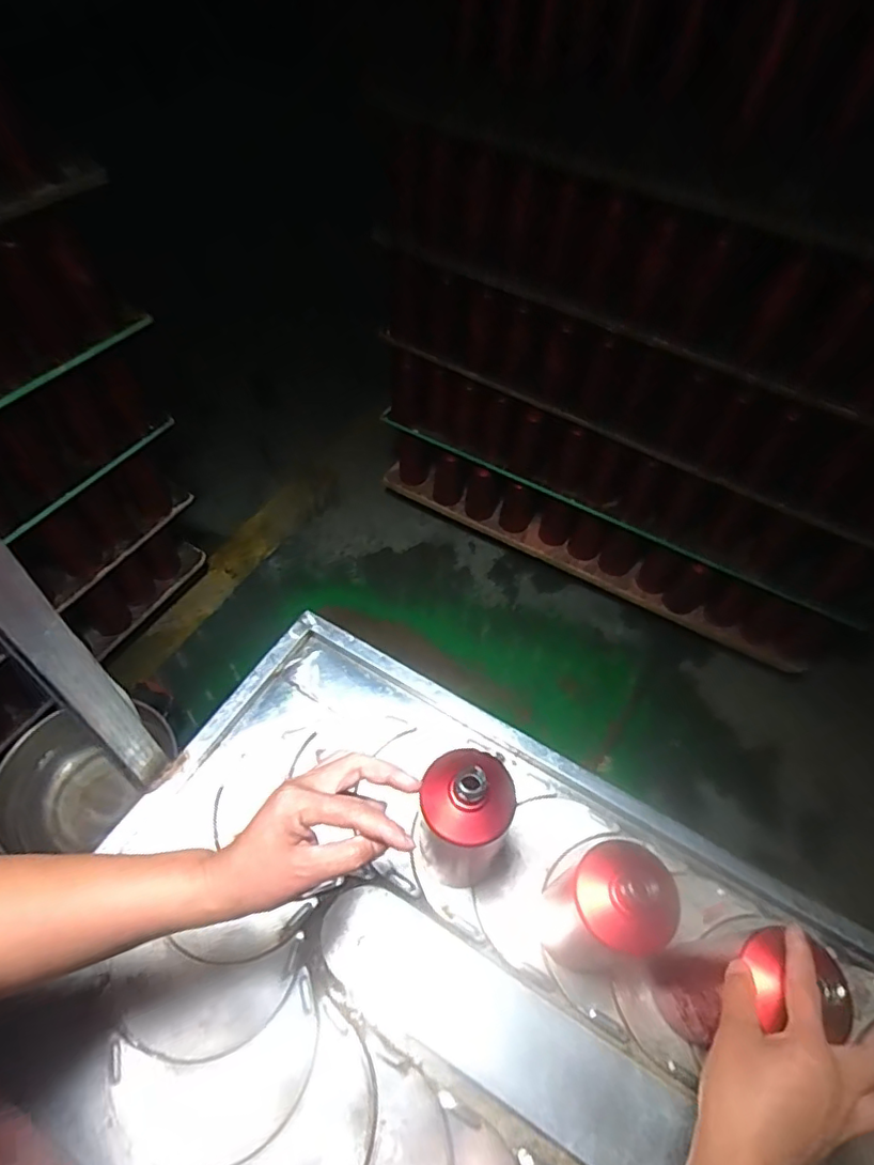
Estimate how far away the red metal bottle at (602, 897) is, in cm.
54.4
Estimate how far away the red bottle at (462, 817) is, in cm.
57.3
